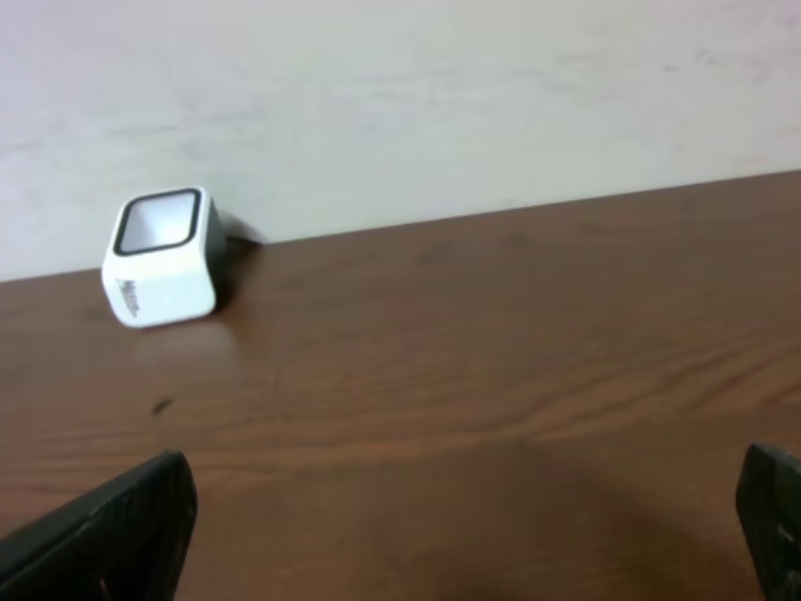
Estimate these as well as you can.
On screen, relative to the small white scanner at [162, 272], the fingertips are lower.
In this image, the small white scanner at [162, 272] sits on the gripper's left.
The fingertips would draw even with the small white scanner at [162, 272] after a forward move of 35.4 centimetres.
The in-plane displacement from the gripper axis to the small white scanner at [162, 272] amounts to 25.2 centimetres left and 10.0 centimetres down.
